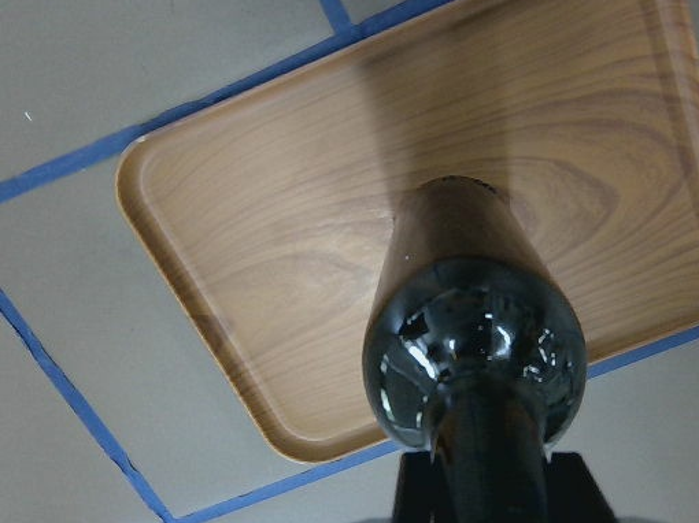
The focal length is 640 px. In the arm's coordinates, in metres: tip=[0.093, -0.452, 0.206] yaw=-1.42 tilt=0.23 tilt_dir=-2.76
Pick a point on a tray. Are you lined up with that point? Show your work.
Tray: pixel (550, 85)
Spot straight below the gripper: (444, 239)
Error right in the image ≈ 0.057 m
Error up in the image ≈ 0.084 m
Image right, in the arm's axes = (cos(yaw), sin(yaw)) = (cos(-1.42), sin(-1.42)) = (0.150, -0.989)
Image up, in the arm's axes = (-sin(yaw), cos(yaw)) = (0.989, 0.150)
Move = error right * image right + error up * image up = 0.057 * (0.150, -0.989) + 0.084 * (0.989, 0.150) = (0.092, -0.044) m
Goal = tip + move = (0.093, -0.452) + (0.092, -0.044) = (0.185, -0.496) m
Length of the move = sqrt(0.092^2 + (-0.044)^2) = 0.102 m
Lined up (within 0.02 m)? 0.102 >= 0.02, so no
